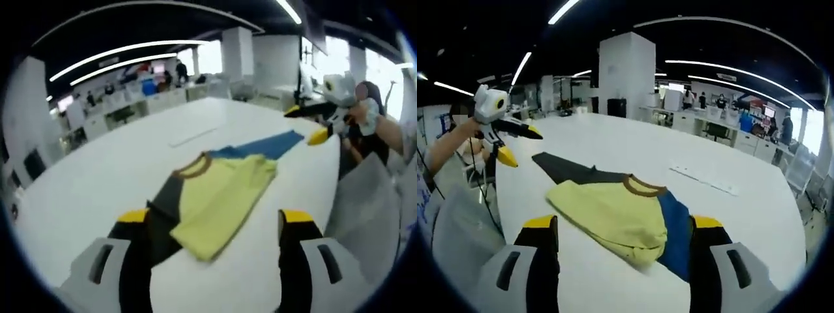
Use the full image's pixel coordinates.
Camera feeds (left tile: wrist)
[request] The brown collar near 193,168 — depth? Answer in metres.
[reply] ~0.42 metres
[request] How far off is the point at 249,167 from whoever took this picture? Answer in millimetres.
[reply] ~377 millimetres
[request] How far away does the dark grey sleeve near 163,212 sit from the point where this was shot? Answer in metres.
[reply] ~0.29 metres
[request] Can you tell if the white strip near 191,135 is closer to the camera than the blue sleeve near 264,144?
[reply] nope
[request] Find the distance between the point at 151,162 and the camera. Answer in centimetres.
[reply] ~47 centimetres
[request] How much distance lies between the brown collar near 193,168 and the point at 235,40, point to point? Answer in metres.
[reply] ~4.57 metres
